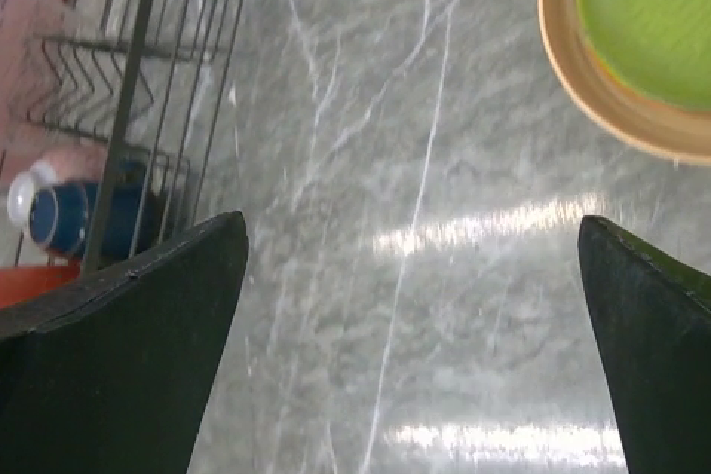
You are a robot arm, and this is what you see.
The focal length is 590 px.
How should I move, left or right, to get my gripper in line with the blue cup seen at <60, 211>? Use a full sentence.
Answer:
To grasp the blue cup seen at <60, 211>, the jaws have to slide left.
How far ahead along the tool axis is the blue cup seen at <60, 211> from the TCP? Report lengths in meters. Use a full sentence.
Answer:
The remaining forward travel before the fingers are even with the blue cup seen at <60, 211> is 0.165 meters.
